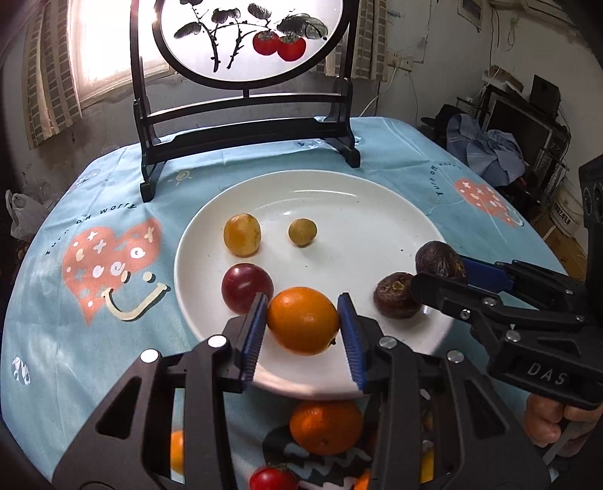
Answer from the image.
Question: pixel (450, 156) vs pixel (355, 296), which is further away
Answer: pixel (450, 156)

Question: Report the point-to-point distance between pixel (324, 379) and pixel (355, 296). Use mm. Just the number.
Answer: 83

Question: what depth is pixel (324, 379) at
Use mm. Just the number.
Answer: 131

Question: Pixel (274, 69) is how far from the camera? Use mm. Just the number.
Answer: 284

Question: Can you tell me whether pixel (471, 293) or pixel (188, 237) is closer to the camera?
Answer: pixel (471, 293)

